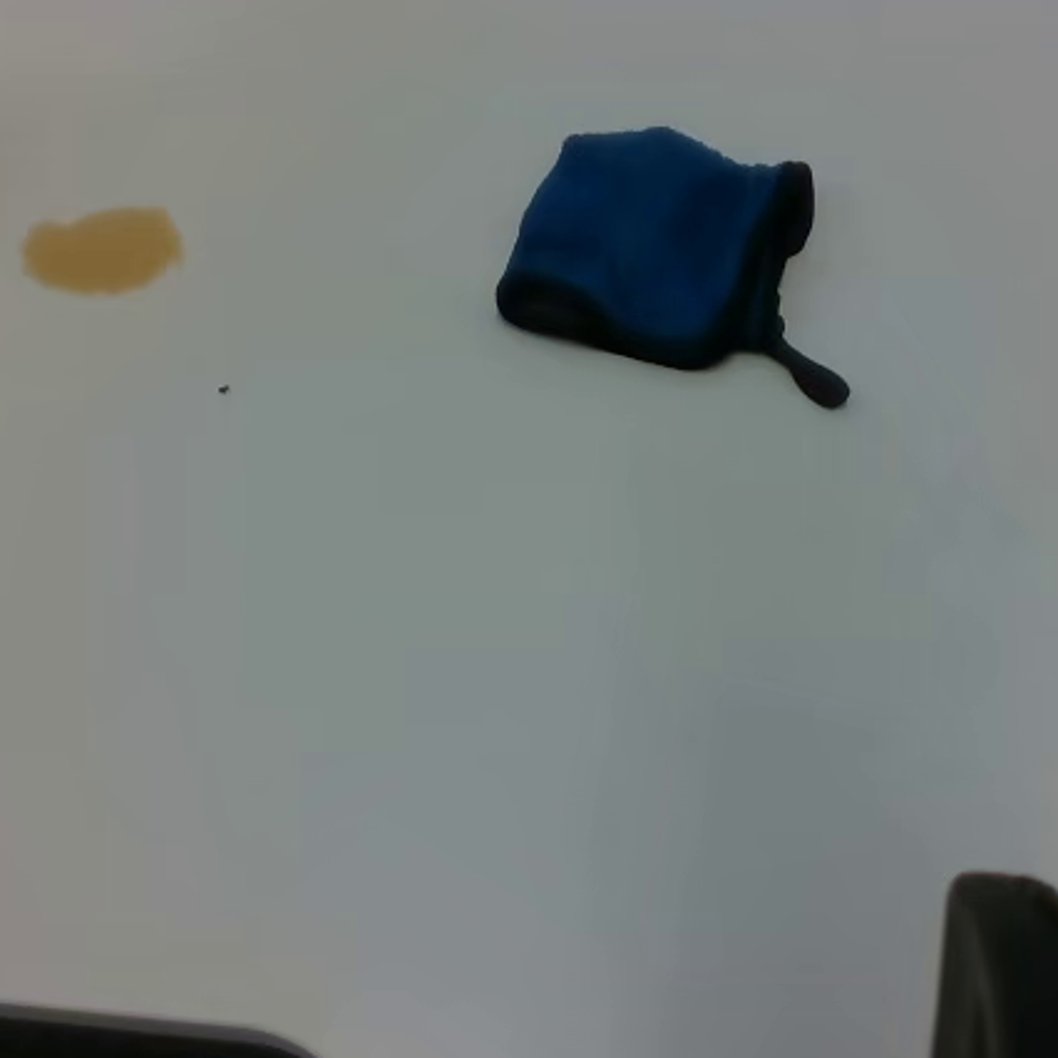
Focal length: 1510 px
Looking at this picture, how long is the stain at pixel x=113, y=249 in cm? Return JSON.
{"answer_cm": 6.7}
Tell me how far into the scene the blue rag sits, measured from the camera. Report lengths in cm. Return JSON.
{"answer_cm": 62.5}
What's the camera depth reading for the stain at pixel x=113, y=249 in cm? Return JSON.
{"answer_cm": 64.1}
